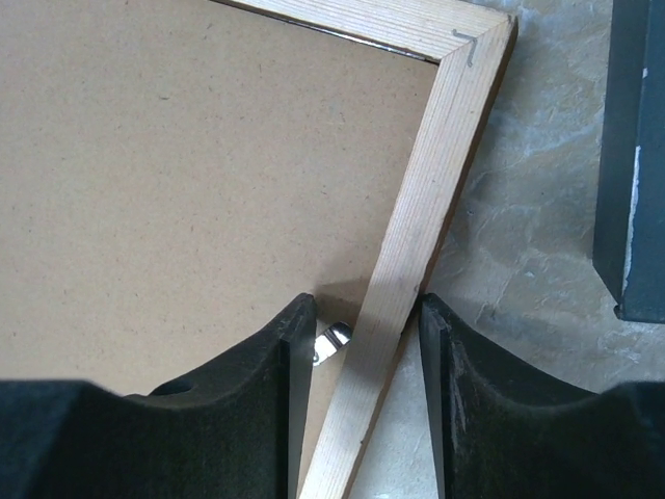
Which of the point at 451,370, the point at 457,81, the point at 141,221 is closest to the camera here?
the point at 451,370

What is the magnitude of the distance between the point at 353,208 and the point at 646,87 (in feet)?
0.29

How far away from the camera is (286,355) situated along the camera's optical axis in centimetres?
9.6

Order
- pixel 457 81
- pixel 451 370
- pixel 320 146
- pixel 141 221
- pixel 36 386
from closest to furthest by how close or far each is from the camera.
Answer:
pixel 36 386
pixel 451 370
pixel 457 81
pixel 320 146
pixel 141 221

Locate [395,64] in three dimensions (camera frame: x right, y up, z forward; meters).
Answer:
(0.020, 0.057, 0.139)

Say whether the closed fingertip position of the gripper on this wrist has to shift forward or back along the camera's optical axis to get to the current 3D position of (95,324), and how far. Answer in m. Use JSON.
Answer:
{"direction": "forward", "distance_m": 0.050}

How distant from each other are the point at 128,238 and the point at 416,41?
12.9 cm

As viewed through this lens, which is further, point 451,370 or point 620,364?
point 620,364

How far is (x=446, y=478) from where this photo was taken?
0.09 m

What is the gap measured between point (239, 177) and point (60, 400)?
132 mm

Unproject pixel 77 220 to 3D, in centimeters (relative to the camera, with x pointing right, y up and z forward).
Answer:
(-10.2, 1.1, 19.1)

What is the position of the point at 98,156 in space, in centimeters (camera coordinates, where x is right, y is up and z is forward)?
(-9.0, 3.6, 18.3)

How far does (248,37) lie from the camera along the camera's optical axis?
0.16 meters

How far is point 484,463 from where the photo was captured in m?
0.06

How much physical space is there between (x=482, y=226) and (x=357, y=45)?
69 mm

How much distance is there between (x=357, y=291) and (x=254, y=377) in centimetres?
7.8

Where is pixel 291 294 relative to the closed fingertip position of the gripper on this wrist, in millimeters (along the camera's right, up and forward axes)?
(-26, 2, 13)

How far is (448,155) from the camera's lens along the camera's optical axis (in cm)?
13.1

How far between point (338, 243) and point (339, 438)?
0.07 meters

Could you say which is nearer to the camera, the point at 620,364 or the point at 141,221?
the point at 620,364

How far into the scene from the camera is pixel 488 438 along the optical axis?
60 mm

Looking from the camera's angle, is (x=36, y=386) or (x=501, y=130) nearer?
(x=36, y=386)

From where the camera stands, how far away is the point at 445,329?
10.5 cm

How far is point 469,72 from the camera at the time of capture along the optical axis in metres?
0.13

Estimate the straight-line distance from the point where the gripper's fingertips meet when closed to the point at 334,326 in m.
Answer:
0.02

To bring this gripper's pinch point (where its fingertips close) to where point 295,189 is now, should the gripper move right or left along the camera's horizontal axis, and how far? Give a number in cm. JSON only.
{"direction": "left", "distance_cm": 2.4}

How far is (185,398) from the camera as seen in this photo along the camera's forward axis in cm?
6.8
